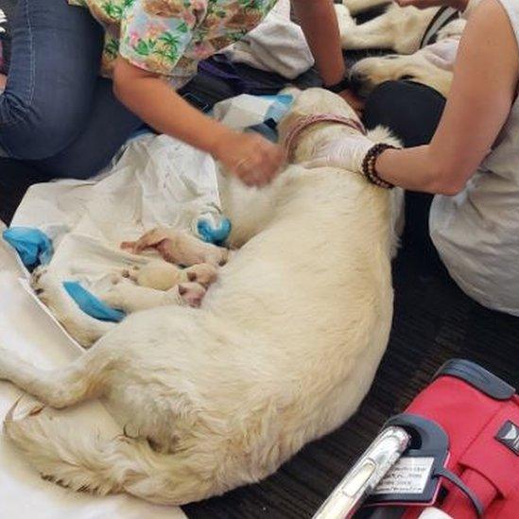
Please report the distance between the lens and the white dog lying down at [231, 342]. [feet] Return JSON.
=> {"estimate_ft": 6.1}
